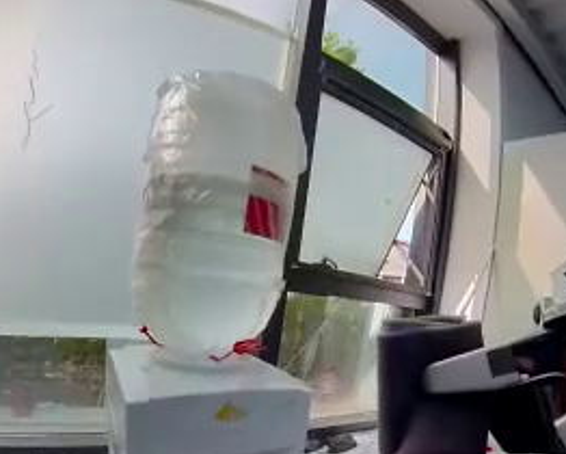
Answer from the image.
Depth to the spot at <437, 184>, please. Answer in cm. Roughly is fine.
170cm.
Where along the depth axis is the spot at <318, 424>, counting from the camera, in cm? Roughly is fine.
124cm.
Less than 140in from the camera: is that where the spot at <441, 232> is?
Yes.
